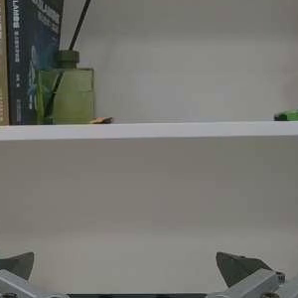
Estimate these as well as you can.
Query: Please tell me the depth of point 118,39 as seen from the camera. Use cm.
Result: The range from the camera to point 118,39 is 73.0 centimetres.
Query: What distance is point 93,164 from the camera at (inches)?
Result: Point 93,164 sits 28.8 inches from the camera.
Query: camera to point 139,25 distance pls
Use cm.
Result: From the lens, point 139,25 is about 73.4 centimetres away.
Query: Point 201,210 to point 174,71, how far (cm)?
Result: The vector from point 201,210 to point 174,71 has a length of 27.1 centimetres.
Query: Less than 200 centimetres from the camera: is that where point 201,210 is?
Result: Yes
